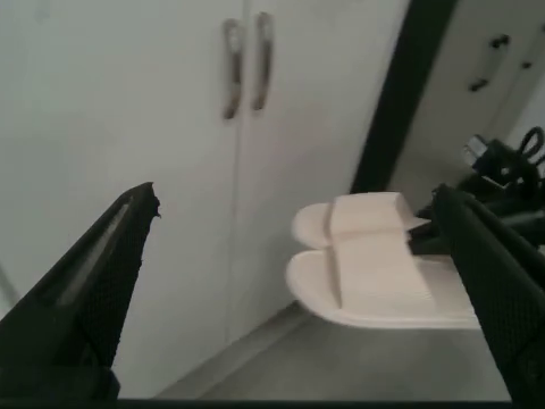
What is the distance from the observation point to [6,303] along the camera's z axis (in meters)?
0.219

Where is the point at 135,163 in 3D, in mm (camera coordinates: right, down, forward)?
(-86, -26, 233)

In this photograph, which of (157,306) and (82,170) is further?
(157,306)

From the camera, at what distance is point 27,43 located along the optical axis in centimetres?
16.2

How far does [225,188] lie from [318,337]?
1.907 feet

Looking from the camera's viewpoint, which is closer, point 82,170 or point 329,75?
point 82,170

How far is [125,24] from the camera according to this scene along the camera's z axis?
0.617 ft

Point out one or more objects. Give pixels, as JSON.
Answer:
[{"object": "white slippers", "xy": [370, 256]}]

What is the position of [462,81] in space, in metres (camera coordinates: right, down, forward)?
(0.329, -0.213, 0.643)

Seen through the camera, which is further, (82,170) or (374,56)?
(374,56)

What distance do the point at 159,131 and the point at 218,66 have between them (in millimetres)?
57

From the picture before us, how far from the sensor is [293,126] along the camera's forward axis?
329 millimetres

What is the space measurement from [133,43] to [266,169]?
0.164 meters

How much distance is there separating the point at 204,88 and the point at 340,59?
14.3 cm

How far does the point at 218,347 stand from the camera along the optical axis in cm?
46.4

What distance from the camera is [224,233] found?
0.340m

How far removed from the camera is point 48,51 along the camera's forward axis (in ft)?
0.553

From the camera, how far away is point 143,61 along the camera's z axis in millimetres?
204
